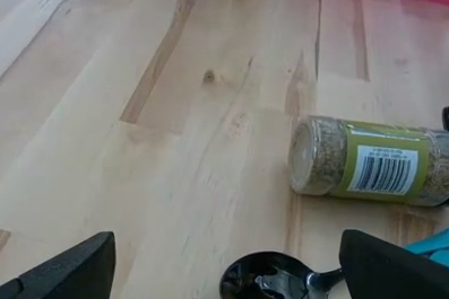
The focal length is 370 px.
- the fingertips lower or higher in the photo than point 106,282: higher
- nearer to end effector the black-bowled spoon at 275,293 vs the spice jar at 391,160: the black-bowled spoon
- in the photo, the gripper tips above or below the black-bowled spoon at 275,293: above
